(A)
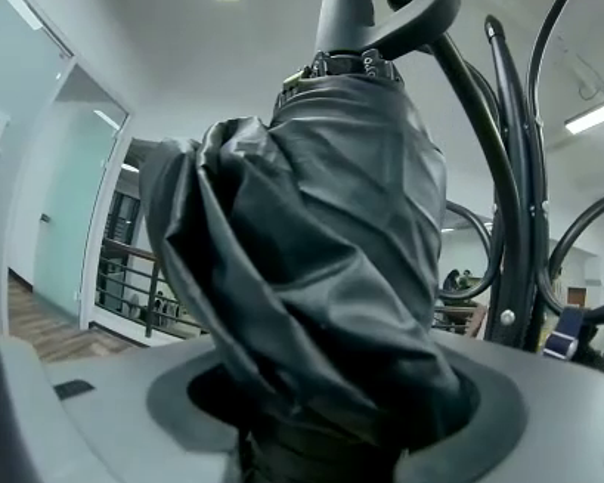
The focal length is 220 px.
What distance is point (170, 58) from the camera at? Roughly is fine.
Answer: 1.8 m.
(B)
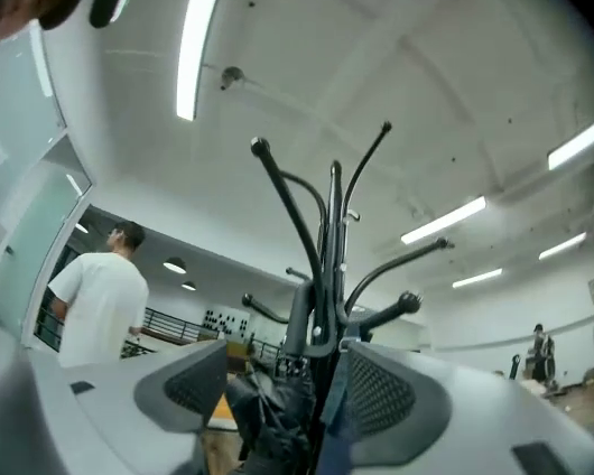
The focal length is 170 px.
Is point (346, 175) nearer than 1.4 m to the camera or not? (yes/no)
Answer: No.
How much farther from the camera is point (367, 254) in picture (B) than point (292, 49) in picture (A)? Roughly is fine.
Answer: 2.2 m.
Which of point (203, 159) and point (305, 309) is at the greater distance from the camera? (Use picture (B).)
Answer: Point (203, 159).
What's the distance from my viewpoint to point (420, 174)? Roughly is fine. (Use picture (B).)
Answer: 2.4 m.
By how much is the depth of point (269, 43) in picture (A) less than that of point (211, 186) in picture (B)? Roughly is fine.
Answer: 0.8 m.
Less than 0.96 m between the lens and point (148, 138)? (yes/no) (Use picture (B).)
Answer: No.
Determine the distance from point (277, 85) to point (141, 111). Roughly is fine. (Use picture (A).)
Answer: 1.7 m.
